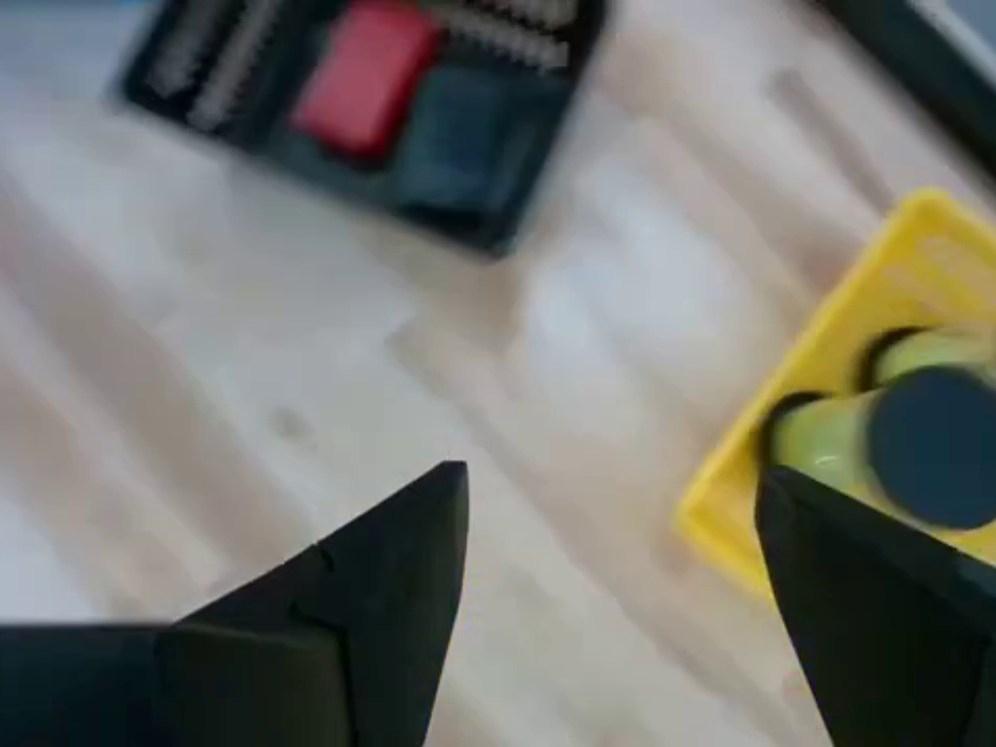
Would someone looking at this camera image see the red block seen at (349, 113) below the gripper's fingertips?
no
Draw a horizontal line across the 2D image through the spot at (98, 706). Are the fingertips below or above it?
above
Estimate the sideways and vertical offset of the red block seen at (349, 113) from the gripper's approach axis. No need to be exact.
9 centimeters to the left, 6 centimeters up
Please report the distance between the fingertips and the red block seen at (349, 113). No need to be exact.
roughly 23 centimeters
